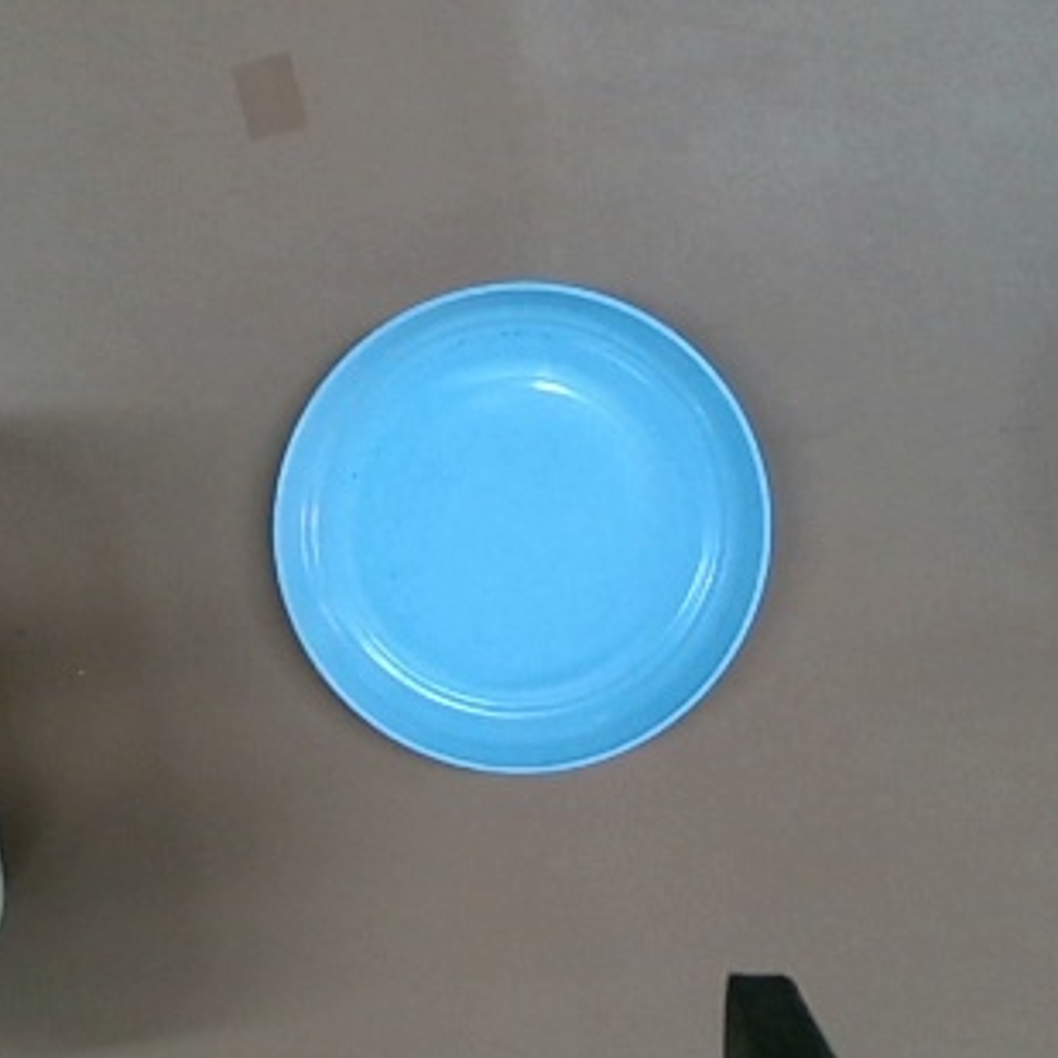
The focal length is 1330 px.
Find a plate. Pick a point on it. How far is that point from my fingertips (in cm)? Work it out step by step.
Where the fingertips would meet: at (342, 1008), depth: about 16.4 cm
Plate: at (525, 501), depth: about 54.6 cm
Ahead = object depth - fingertip depth = 54.6 - 16.4 = 38.2 cm
Right of the fingertips: about 5.1 cm
Down from the fingertips: about -6.4 cm
Straight-line distance = sqrt(ahead^2 + right^2 + down^2) = sqrt(38.2^2 + 5.1^2 + (-6.4)^2) = 39.1 cm
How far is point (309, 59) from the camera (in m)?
0.53
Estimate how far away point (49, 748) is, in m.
0.57
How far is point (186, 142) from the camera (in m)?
0.54
